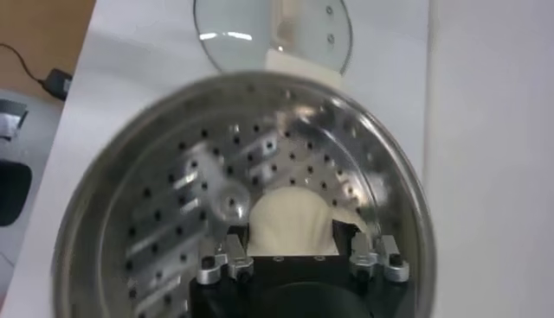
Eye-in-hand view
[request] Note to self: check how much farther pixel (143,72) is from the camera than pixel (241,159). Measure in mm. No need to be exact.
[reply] 135 mm.
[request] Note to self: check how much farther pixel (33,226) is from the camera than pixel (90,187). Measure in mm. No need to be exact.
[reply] 167 mm.
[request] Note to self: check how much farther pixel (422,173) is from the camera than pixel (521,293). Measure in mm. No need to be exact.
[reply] 175 mm.
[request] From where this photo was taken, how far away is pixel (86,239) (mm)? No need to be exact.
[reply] 209 mm.
